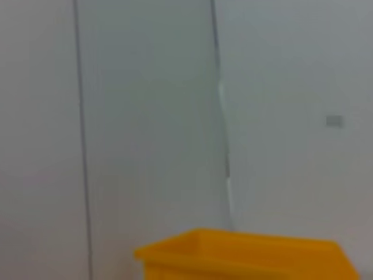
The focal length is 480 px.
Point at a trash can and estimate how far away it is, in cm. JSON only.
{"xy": [243, 254], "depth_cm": 59.4}
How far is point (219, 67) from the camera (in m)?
0.933
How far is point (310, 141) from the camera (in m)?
0.841
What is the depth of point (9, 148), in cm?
53.0
